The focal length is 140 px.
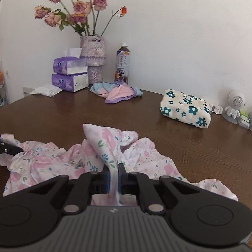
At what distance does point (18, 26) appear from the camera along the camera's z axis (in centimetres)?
81.5

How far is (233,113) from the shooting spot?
19.41 inches

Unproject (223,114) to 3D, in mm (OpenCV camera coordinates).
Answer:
(427, -51, 534)

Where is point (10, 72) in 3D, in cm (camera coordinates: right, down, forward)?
(-123.8, -60.7, 112.8)

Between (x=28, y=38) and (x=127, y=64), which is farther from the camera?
(x=28, y=38)

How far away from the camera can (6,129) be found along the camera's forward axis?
0.984 ft

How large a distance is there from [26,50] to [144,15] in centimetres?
101.3

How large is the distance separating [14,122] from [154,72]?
1.936 ft

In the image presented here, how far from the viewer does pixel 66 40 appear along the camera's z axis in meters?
0.730

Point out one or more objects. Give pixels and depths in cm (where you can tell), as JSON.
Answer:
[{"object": "vase", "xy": [93, 56], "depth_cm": 58.8}, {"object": "pink floral garment", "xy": [94, 154]}]

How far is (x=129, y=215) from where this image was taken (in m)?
0.051

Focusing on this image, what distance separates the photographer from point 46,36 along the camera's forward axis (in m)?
0.771

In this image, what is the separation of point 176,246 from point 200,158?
30.0cm

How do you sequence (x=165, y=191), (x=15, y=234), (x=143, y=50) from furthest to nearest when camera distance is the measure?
(x=143, y=50) → (x=165, y=191) → (x=15, y=234)

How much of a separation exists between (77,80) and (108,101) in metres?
0.182

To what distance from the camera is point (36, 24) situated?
74.8 centimetres

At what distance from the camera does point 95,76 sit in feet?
2.160

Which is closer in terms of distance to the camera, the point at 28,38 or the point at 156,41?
the point at 156,41
